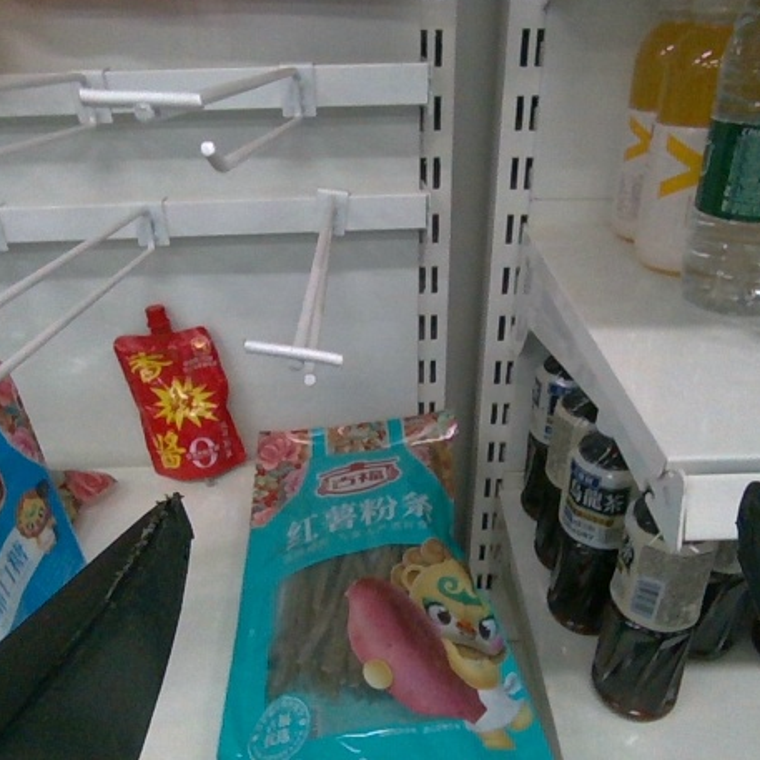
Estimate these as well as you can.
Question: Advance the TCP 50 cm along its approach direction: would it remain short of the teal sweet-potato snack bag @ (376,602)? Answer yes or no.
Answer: no

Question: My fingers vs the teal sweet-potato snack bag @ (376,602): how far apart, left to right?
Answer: left 0.9 in

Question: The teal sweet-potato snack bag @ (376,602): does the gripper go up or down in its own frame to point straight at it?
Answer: down

